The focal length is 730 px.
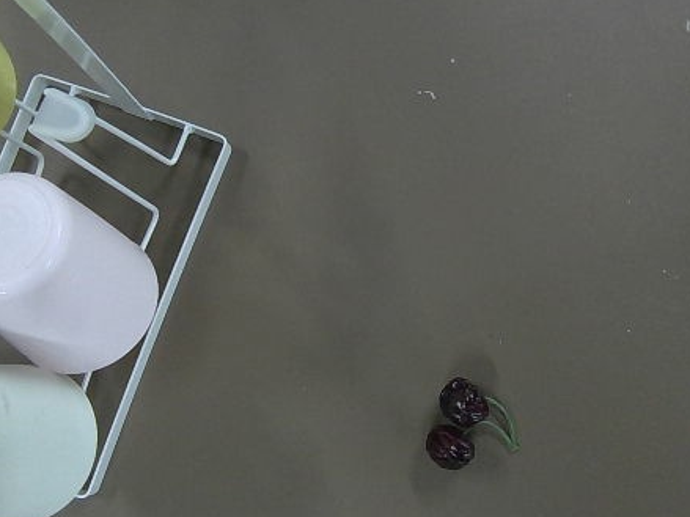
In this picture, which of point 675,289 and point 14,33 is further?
point 14,33

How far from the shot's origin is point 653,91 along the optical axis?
450 mm

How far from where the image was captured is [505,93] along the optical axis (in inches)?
17.88

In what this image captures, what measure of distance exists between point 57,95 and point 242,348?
18.8 centimetres

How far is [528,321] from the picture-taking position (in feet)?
1.401

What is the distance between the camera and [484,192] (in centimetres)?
44.3

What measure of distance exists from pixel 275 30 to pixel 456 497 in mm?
305

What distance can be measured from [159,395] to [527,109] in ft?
0.922

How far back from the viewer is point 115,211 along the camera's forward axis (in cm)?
45.1

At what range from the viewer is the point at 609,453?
0.411 m

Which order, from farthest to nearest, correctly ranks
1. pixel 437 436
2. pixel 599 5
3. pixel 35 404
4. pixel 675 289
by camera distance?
pixel 599 5 > pixel 675 289 > pixel 437 436 > pixel 35 404

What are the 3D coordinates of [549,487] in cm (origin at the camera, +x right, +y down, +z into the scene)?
(11.5, 13.0, 40.9)

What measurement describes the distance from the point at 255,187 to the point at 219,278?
60 millimetres

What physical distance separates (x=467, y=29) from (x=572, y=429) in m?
0.252

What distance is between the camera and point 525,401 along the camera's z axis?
1.372 feet

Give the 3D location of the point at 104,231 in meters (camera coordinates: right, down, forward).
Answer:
(-0.105, -0.012, 0.321)

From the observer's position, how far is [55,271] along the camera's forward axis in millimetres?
286

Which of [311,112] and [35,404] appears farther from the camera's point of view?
[311,112]

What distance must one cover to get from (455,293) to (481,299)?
16 millimetres

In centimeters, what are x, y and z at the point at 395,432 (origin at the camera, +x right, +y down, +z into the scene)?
(2.9, 10.1, 41.8)

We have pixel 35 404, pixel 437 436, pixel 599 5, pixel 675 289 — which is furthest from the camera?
pixel 599 5

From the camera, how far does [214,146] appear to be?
0.455 m

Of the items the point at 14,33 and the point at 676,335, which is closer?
the point at 676,335
